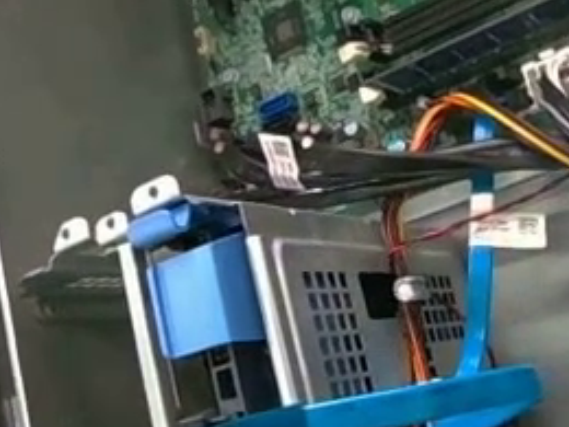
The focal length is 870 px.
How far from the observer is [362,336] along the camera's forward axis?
0.265 metres

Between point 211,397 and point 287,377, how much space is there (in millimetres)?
22

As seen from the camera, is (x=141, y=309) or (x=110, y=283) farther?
(x=110, y=283)

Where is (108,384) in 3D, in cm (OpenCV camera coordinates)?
(-6.2, 6.1, 30.9)

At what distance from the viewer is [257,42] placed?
0.404m

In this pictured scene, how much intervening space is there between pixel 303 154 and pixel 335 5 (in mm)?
108

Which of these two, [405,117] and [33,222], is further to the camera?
[405,117]

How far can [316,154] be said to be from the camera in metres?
0.297

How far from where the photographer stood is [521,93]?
1.028 feet

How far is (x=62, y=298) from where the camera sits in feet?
0.977

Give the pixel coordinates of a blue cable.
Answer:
(379, 410)

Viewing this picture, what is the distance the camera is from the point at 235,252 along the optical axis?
0.235 meters

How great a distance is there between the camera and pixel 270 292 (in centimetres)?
23.0

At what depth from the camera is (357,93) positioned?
1.221ft

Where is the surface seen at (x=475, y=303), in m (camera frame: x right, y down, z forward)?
(0.063, 0.029, 0.280)

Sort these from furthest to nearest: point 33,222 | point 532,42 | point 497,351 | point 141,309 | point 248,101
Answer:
point 248,101 > point 497,351 > point 532,42 > point 33,222 > point 141,309

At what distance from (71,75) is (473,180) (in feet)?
0.508

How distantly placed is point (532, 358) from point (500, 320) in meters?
0.020

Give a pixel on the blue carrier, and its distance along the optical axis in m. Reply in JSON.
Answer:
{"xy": [213, 344], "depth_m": 0.226}
